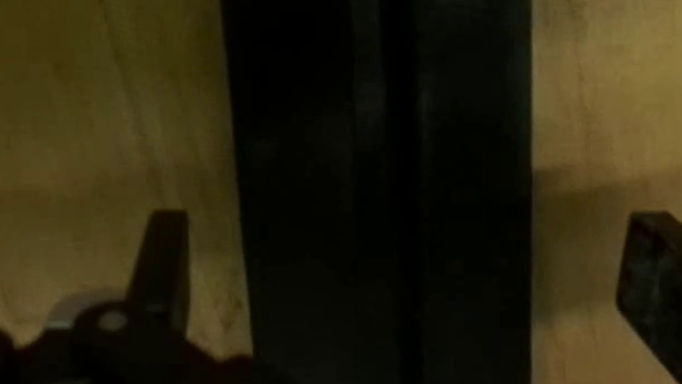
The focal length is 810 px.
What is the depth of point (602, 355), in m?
0.203
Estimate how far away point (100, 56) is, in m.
0.177
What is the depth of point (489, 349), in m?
0.185
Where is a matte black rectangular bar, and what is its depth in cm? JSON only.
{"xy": [377, 23], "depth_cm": 16.5}
